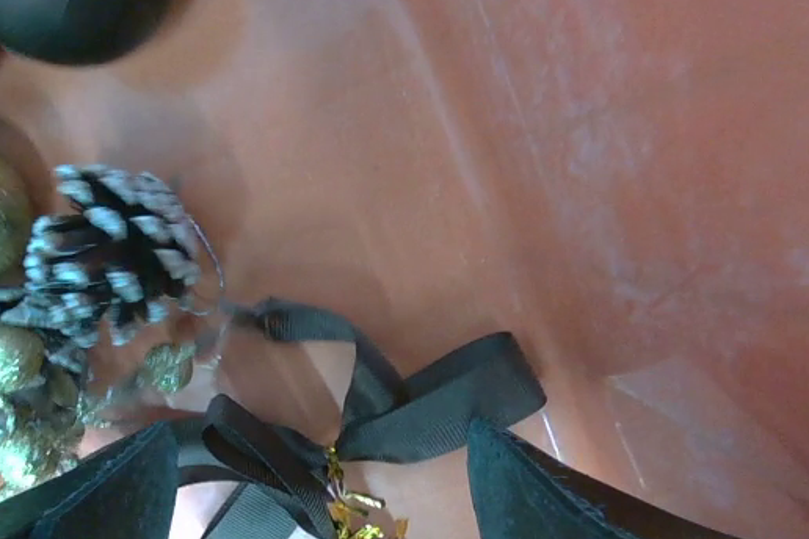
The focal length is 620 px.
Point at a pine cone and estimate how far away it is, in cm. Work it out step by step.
Position in the image: (116, 259)
Edges: (27, 256), (196, 256)
Size in the image = 196 - 27 = 169 px
True size: about 3.9 cm
Depth = focal length * true size / size in the image = 620 * 3.9 / 169 = 14.3 cm
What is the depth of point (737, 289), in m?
0.149
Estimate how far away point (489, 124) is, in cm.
14.7
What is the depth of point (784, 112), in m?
0.137
